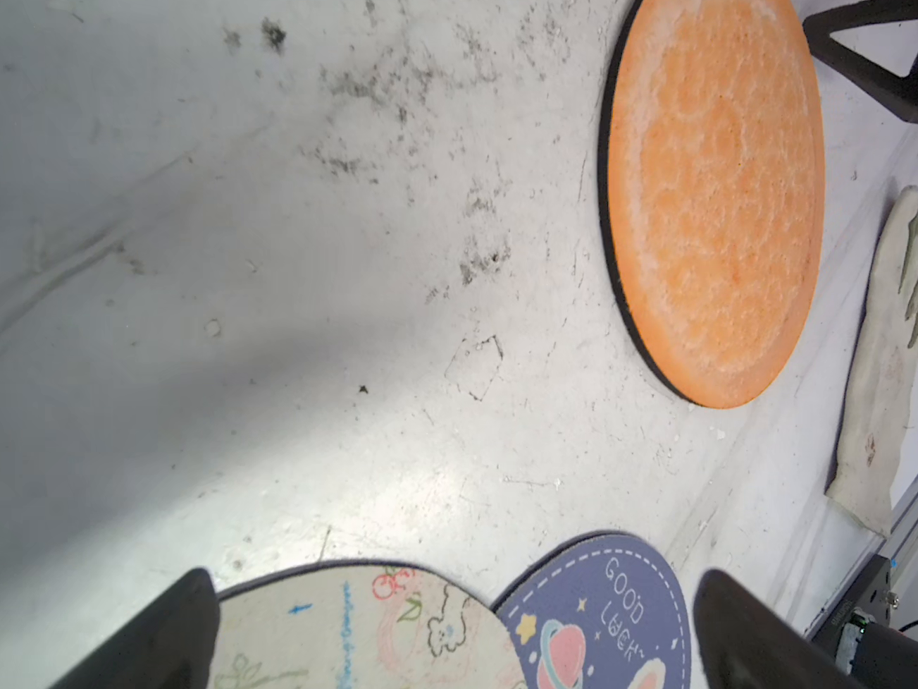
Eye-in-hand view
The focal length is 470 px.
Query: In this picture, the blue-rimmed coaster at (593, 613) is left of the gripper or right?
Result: Right, that's it.
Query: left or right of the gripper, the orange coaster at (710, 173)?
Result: My answer: right.
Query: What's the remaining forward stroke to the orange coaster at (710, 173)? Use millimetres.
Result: Something like 174 mm.
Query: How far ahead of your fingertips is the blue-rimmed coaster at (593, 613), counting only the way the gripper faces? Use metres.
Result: Looks like 0.070 m.
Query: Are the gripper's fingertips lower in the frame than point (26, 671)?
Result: No.
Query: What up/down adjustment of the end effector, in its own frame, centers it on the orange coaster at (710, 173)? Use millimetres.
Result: It's 47 mm up.
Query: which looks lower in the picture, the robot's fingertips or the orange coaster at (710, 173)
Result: The robot's fingertips are lower in the picture.
